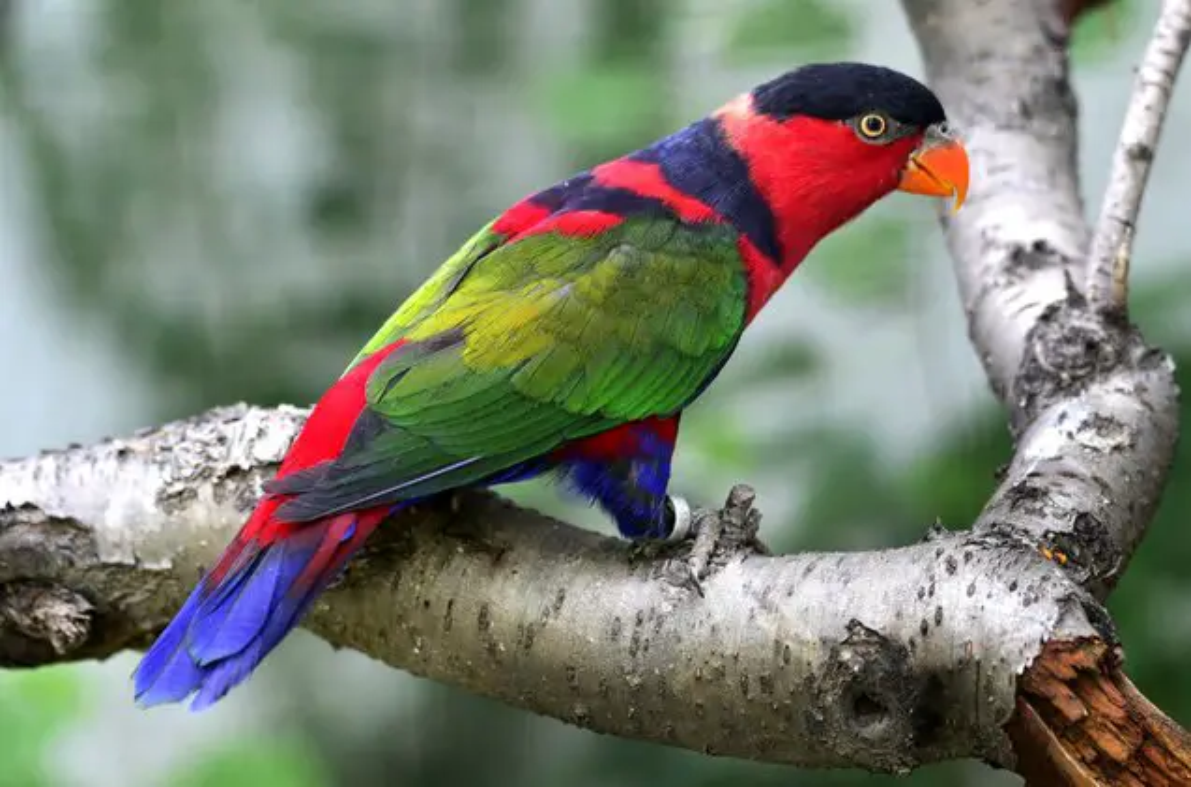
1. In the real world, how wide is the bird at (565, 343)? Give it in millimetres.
around 102 mm
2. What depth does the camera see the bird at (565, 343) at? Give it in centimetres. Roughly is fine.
around 60 cm
